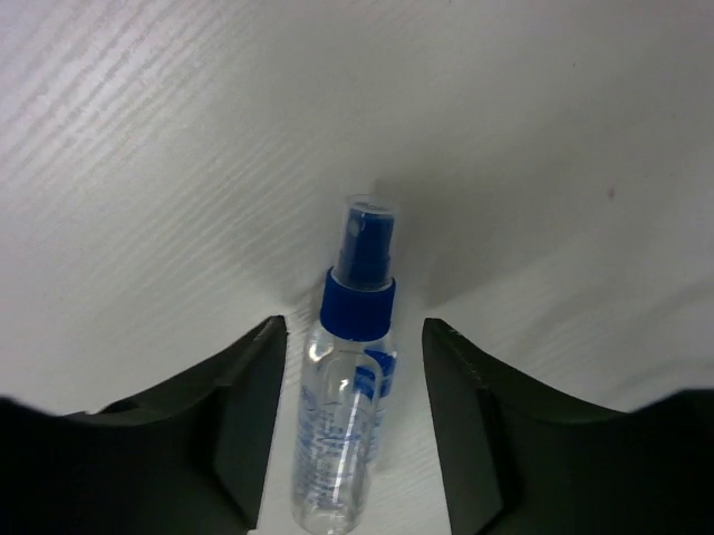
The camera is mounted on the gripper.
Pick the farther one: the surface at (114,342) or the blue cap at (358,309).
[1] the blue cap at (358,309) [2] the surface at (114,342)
2
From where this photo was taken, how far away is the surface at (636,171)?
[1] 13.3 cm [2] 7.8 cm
1
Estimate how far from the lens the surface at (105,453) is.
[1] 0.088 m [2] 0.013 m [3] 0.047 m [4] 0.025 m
3
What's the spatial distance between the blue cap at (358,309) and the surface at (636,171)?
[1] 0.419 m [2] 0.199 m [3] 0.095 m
3
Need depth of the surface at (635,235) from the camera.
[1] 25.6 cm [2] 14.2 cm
2
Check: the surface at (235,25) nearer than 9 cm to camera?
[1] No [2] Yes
1
